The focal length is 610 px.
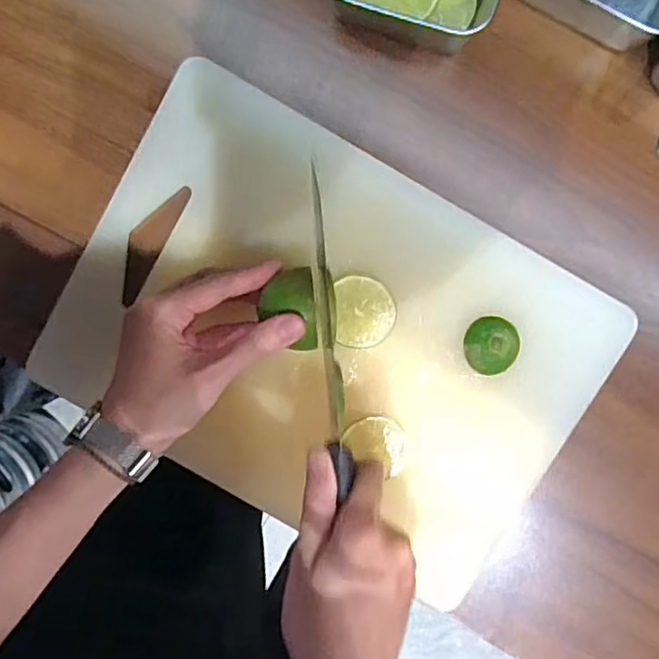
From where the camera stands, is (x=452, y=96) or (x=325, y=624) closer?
(x=325, y=624)

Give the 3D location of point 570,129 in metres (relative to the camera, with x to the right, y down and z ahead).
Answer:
(0.158, -0.132, 0.404)

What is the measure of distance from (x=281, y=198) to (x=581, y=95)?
208 millimetres

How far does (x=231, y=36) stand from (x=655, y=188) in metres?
0.296

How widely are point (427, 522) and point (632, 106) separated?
30.7cm

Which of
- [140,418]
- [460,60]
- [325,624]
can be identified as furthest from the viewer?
[460,60]

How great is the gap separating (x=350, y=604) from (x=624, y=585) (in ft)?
0.783

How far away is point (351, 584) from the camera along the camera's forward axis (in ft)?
1.024

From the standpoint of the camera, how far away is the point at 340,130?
409 mm

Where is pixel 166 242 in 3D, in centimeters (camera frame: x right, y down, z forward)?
(-11.1, -5.9, 41.9)

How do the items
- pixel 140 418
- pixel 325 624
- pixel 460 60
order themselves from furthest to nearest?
pixel 460 60, pixel 140 418, pixel 325 624

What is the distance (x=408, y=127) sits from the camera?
407 mm

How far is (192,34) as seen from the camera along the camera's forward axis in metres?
0.409

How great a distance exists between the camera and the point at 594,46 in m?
0.400

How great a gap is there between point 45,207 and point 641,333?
41.8 cm

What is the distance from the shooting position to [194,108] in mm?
400

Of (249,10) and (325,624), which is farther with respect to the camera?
(249,10)

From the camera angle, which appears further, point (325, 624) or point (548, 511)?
point (548, 511)

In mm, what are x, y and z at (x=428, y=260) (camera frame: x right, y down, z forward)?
(66, -46, 411)

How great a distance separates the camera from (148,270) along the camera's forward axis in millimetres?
422

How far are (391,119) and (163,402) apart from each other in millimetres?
234

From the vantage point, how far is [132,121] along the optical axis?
0.416m

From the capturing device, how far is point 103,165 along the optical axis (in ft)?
1.380
